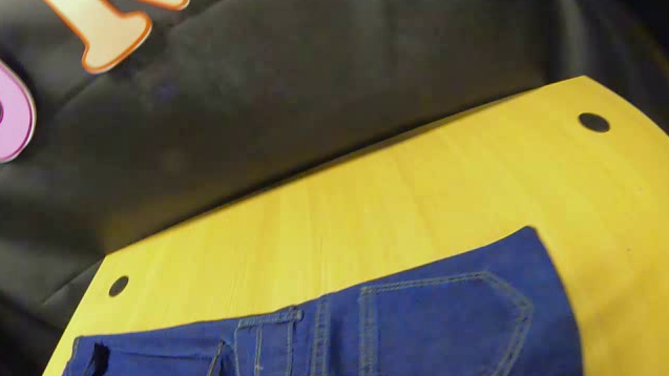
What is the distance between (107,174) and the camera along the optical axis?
0.444 m

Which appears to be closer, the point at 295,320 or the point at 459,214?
the point at 295,320

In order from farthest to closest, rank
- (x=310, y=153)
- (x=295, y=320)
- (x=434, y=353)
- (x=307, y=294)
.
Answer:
(x=310, y=153) > (x=307, y=294) > (x=295, y=320) > (x=434, y=353)

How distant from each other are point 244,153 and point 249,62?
0.508 ft

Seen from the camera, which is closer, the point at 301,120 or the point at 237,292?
the point at 237,292

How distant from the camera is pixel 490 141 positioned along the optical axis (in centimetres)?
42.1

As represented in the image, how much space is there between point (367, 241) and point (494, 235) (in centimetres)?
14.1

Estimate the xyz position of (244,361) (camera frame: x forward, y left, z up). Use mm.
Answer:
(219, 62, -151)

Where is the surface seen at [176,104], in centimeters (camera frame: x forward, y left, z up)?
(41.2, 20.2, 13.7)

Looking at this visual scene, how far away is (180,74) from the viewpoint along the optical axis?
0.389 metres

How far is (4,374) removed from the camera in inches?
15.50

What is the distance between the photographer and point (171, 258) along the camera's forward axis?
0.479 metres

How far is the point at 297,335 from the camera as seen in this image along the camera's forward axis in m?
0.227

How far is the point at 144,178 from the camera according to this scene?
0.465 m

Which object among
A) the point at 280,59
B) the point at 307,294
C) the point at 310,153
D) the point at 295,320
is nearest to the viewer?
the point at 295,320

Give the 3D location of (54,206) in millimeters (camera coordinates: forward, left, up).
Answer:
(444, 488, -17)

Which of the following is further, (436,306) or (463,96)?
(463,96)

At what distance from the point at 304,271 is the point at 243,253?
109mm

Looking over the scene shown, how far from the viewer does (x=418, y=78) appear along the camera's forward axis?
45.5 cm

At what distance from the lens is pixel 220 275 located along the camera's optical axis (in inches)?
15.93

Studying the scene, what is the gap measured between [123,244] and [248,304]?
1.182ft

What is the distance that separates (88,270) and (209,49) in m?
0.571

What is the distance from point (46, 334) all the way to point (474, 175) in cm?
109.3
